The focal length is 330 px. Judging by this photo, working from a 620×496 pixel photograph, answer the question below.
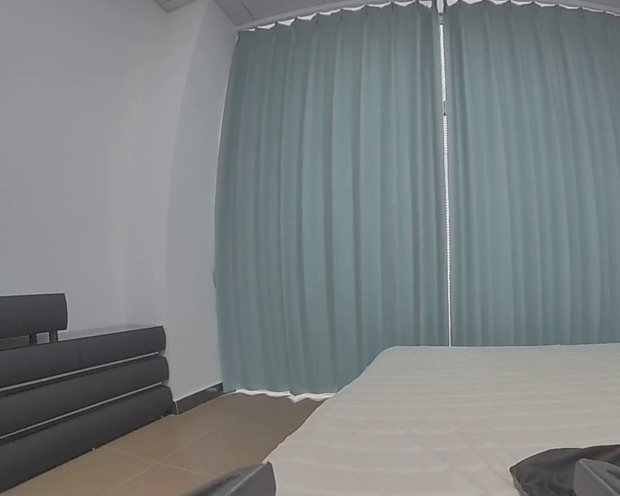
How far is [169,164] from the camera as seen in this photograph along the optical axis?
2158mm

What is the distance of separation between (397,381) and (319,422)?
400 millimetres

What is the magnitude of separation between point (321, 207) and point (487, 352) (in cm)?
137.9

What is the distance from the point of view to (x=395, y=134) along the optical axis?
2083 millimetres

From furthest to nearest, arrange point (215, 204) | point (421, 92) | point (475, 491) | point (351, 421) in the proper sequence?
point (215, 204) → point (421, 92) → point (351, 421) → point (475, 491)

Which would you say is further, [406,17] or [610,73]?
[406,17]

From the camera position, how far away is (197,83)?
235.5 centimetres

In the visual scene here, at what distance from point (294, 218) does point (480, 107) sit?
1.418m

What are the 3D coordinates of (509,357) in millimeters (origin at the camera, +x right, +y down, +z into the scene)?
(833, 457, 1169)

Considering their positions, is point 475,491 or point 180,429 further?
point 180,429

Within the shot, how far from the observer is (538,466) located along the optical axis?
0.320 metres

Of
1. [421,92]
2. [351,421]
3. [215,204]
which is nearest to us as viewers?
[351,421]

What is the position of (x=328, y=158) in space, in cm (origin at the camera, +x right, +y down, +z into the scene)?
(10.4, -59.8, 224.8)

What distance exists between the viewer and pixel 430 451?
47.1 centimetres

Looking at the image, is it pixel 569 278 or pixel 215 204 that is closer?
pixel 569 278

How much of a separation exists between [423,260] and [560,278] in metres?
0.867

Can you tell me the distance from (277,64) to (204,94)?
23.12 inches

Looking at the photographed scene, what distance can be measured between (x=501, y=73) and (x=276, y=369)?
8.302ft

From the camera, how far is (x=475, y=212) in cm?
181.9

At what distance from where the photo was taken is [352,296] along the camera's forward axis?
2067 mm

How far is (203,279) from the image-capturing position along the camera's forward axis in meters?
2.377

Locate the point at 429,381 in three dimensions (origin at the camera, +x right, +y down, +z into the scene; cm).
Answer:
(35.8, 41.7, 92.3)

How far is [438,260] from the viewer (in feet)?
6.152
